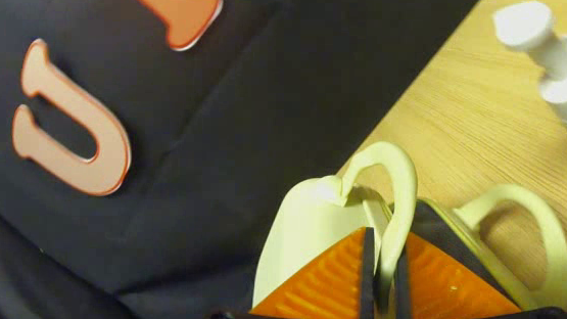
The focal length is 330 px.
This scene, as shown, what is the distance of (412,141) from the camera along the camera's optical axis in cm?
52.8

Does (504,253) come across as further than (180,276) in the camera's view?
No

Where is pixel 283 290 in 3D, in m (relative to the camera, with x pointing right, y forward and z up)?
(-0.003, 0.104, -0.050)

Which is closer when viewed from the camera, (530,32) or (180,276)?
(530,32)

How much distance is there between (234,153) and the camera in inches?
27.07

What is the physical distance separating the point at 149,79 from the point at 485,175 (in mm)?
602

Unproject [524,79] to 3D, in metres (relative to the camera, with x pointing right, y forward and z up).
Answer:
(0.318, 0.336, 0.113)

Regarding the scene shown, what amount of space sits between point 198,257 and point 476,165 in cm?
70.1

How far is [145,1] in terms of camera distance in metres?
0.516

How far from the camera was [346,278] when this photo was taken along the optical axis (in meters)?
0.109

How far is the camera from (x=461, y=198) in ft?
1.142

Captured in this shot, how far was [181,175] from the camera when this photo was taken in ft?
2.296

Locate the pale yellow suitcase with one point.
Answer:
(305, 226)

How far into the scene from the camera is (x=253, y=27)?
22.58 inches

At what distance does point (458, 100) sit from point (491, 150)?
159mm

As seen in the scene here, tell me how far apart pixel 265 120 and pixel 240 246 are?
0.376 metres

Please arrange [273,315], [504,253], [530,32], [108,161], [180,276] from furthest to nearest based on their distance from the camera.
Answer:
1. [180,276]
2. [108,161]
3. [504,253]
4. [530,32]
5. [273,315]

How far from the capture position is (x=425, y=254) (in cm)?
11.9
